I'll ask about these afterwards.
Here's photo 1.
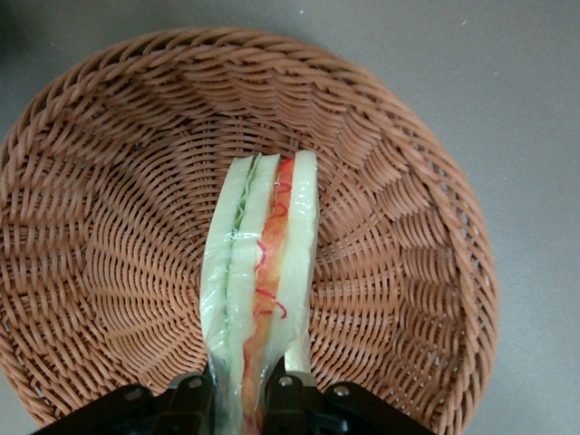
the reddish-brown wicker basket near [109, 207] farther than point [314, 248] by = 2.6 inches
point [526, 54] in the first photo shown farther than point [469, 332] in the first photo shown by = 1.0 inches
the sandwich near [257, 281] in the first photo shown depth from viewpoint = 5.8 inches
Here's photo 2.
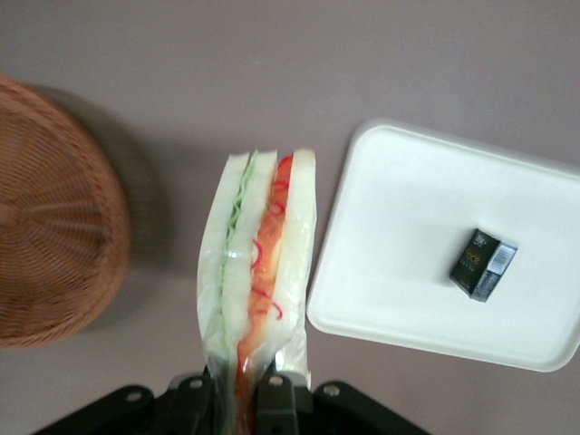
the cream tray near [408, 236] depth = 17.0 inches
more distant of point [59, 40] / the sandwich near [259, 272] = point [59, 40]
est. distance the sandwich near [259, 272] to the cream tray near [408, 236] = 12.8 inches
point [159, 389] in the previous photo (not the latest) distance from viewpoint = 10.0 inches
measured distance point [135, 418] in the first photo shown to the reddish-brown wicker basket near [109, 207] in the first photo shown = 6.5 inches
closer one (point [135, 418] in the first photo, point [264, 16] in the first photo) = point [135, 418] in the first photo
